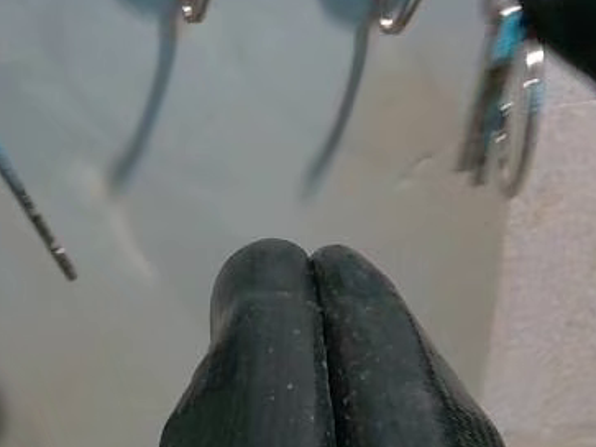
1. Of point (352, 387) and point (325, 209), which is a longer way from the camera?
Out of point (352, 387) and point (325, 209), the one further from the camera is point (325, 209).
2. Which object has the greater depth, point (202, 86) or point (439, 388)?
From the camera's viewpoint, the farther of point (202, 86) and point (439, 388) is point (202, 86).
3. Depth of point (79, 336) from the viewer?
The distance from the camera to point (79, 336) comes out to 190 millimetres.
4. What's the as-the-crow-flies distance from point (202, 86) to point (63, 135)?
Point (202, 86) and point (63, 135) sit about 41 millimetres from each other.
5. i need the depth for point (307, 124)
Point (307, 124) is at a depth of 205 millimetres.
